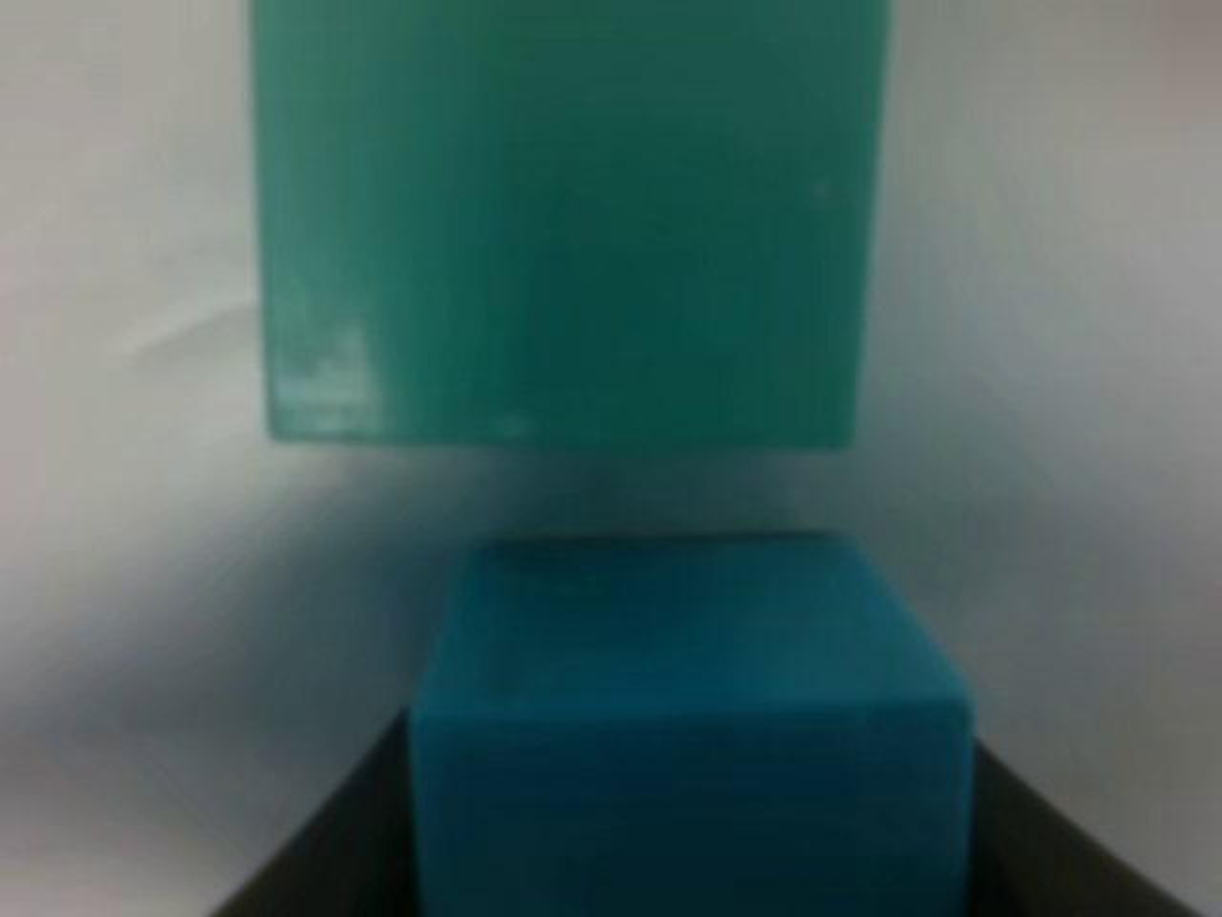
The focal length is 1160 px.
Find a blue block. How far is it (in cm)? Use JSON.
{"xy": [663, 726], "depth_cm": 9.2}
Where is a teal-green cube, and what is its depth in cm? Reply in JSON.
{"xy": [558, 220], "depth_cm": 8.6}
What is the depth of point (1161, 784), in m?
0.09
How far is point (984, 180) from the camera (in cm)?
12.3
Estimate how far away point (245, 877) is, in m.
0.10
